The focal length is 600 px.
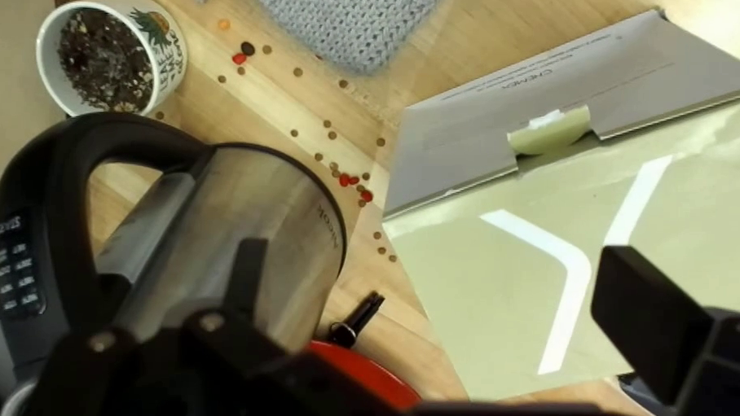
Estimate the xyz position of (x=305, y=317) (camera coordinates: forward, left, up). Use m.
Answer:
(0.376, 0.041, -0.069)

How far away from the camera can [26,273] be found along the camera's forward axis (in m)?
0.253

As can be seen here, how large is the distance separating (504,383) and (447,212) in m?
0.096

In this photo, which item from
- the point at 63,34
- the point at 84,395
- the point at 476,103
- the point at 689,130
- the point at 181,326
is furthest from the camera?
the point at 63,34

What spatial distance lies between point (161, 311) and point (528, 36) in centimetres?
26.7

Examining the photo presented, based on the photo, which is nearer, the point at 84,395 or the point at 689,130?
the point at 84,395

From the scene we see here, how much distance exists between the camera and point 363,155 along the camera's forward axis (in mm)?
422

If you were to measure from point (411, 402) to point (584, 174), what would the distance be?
32.5 cm

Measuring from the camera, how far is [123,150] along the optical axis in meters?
0.333

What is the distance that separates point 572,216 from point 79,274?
0.712ft

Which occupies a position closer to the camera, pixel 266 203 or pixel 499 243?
pixel 499 243

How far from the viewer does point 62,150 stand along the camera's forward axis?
285 mm

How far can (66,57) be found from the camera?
377 mm

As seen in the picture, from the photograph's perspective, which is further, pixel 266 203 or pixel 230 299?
pixel 266 203

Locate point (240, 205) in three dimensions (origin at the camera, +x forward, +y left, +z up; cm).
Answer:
(38.0, 8.4, 0.2)

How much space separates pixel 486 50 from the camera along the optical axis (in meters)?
0.378

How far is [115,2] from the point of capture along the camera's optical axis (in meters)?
0.349

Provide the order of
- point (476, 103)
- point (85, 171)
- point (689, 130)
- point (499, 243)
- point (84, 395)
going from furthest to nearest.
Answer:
point (476, 103)
point (85, 171)
point (499, 243)
point (689, 130)
point (84, 395)

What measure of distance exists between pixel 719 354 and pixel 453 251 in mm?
155

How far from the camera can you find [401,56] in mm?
386

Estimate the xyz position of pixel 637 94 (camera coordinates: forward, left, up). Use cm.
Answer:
(25.8, -11.1, 4.8)

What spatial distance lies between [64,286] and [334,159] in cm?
21.4

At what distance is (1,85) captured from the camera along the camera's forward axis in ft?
1.320
